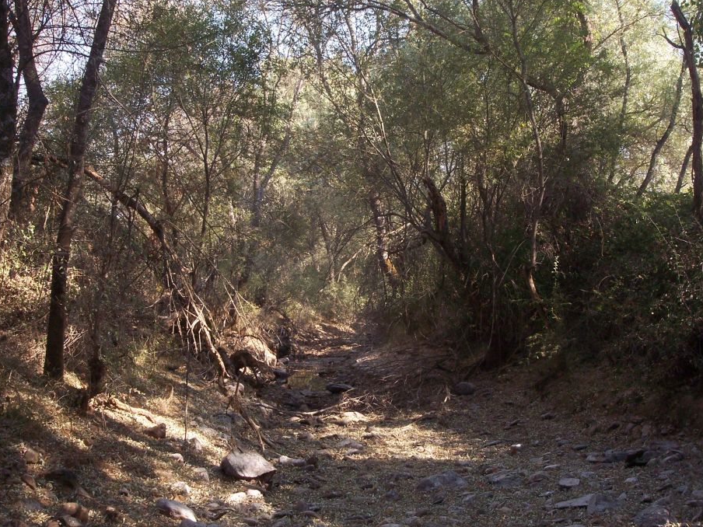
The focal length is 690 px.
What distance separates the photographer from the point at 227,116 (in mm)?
10324

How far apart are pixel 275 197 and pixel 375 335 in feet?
15.6

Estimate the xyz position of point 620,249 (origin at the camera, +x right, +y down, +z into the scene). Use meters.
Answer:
(3.83, -0.20, 9.92)

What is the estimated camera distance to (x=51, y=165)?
7092mm

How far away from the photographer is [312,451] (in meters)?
8.55

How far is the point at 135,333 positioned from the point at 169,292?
8.44 ft

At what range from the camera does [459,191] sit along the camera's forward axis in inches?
495

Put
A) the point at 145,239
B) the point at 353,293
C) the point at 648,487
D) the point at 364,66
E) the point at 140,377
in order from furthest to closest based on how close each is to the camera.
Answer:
the point at 353,293 → the point at 364,66 → the point at 140,377 → the point at 145,239 → the point at 648,487

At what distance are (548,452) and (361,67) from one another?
6.47 meters

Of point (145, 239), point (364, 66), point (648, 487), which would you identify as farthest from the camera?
point (364, 66)

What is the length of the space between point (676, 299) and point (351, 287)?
12.7 metres

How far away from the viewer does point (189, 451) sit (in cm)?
723

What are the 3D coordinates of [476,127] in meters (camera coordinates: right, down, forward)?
(2.02, -2.21, 11.29)

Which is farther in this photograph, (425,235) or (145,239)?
(425,235)

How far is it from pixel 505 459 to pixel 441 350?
5.14 m

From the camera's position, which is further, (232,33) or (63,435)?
(232,33)

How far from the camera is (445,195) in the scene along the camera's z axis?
13.4 m

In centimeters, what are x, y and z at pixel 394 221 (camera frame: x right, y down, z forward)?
(78, -75, 1252)

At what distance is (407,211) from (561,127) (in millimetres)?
2781

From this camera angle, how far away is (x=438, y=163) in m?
12.4

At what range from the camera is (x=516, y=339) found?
1159 cm

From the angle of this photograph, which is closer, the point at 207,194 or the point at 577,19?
the point at 207,194

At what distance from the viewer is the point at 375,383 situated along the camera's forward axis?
12403 millimetres
